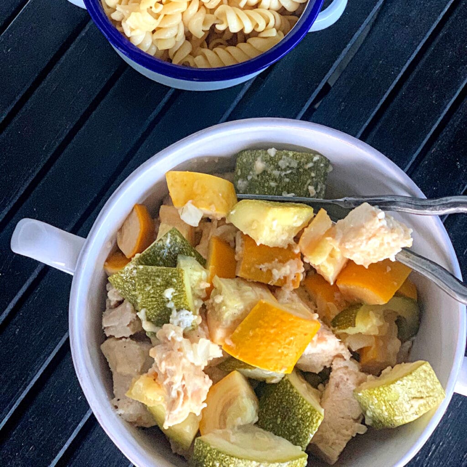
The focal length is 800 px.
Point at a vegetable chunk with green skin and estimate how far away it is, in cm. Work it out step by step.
Pixel: (153, 258)
Endpoints: (114, 286), (187, 240)
Span in pixels = √((187 - 114)² + (286 - 240)²) = 86 px
Real span ≈ 3.2 cm
Depth = focal length × real span / span in pixels = 800 × 3.2 / 86 = 29.8 cm
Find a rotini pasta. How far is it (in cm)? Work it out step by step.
Pixel: (235, 52)
Endpoints: (195, 64), (283, 37)
Span in pixels = √((283 - 195)² + (64 - 37)²) = 92 px
Real span ≈ 3.8 cm
Depth = focal length × real span / span in pixels = 800 × 3.8 / 92 = 33.0 cm
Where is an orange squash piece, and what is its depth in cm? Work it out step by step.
Pixel: (272, 337)
Endpoints: (222, 347), (320, 325)
Span in pixels = √((320 - 222)² + (347 - 325)²) = 100 px
Real span ≈ 3.7 cm
Depth = focal length × real span / span in pixels = 800 × 3.7 / 100 = 29.6 cm
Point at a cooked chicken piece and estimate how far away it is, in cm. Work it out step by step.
Pixel: (338, 411)
Endpoints: (328, 463), (350, 360)
Span in pixels = √((350 - 328)² + (463 - 360)²) = 105 px
Real span ≈ 4.1 cm
Depth = focal length × real span / span in pixels = 800 × 4.1 / 105 = 31.2 cm
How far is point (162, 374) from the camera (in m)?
0.289
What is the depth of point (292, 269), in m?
0.308
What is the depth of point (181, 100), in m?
0.352
